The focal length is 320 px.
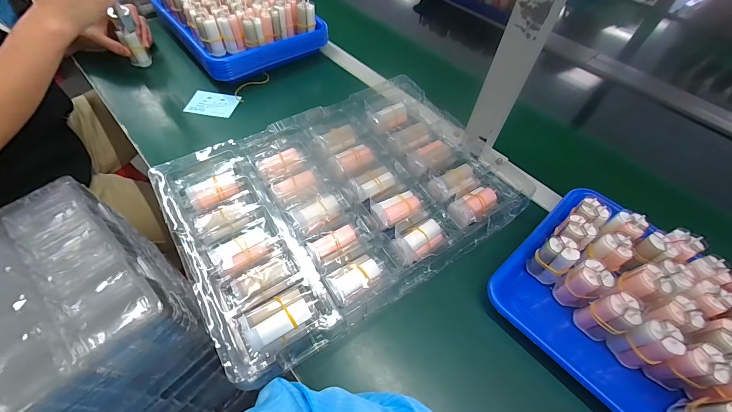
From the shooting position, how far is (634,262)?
397 mm

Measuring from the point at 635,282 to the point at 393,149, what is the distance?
32.9 cm

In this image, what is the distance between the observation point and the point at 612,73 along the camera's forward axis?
92.8 cm

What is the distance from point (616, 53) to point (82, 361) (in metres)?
1.640

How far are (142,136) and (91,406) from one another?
0.379m

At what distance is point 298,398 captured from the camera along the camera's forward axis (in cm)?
26.2

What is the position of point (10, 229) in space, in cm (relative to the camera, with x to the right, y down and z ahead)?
(-48.6, 3.2, 44.3)

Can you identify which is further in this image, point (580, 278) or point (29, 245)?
point (29, 245)

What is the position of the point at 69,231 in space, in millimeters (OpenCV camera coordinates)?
(-423, 37, 462)

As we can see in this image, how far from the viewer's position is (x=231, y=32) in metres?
0.587

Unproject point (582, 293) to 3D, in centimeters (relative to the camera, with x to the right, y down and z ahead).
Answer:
(23.6, 9.5, 35.4)

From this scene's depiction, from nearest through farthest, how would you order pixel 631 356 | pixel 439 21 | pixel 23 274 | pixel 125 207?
1. pixel 631 356
2. pixel 23 274
3. pixel 125 207
4. pixel 439 21

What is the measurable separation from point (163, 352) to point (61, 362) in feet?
0.340

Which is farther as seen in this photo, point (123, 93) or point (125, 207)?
point (125, 207)

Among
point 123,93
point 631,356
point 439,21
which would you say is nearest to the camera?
point 631,356

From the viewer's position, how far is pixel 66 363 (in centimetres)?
35.8

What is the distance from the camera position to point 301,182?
0.441m

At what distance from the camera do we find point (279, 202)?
0.420 metres

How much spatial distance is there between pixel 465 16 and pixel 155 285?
92.9 cm

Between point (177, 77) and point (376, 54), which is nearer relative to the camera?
point (177, 77)

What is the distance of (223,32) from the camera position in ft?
1.913

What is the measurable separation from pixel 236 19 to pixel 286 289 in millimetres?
499

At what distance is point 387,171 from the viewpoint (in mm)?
459
